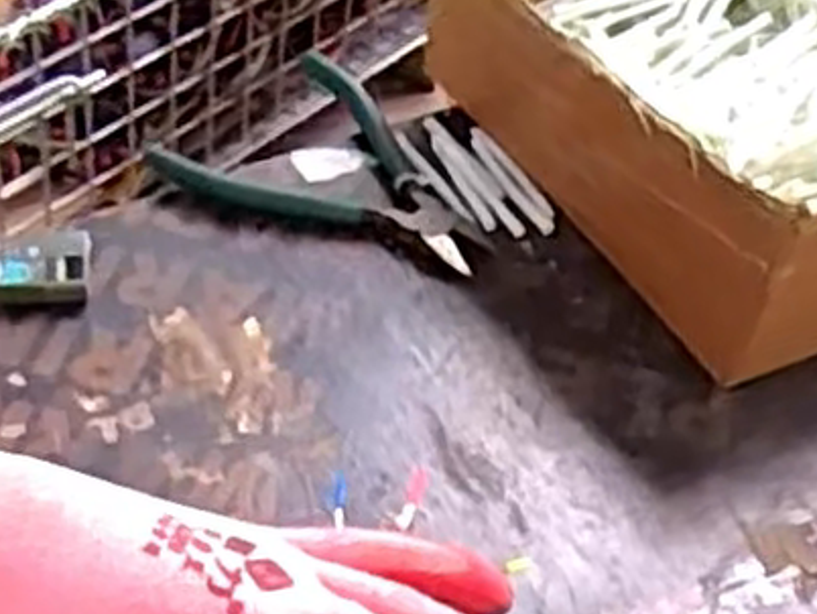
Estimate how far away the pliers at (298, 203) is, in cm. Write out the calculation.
Edge pixels: (145, 150), (460, 231)
Real size across the view ≈ 14.7 cm
Apparent size = √((460 - 145)² + (231 - 150)²) = 325 px
Focal length ≈ 1420 px
Distance from the camera = focal length × real size / apparent size = 1420 × 14.7 / 325 = 64.2 cm
